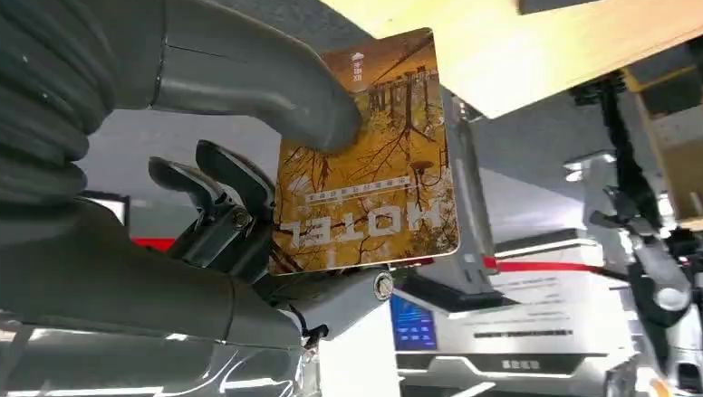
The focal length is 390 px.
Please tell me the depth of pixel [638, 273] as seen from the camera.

1.564 meters

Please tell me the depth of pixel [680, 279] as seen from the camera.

1.409 meters

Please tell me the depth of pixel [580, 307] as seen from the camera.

6.475 meters

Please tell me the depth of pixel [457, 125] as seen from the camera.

2.089 meters

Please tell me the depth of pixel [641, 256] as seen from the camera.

1.485 meters

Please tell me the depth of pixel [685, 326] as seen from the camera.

1.379 meters

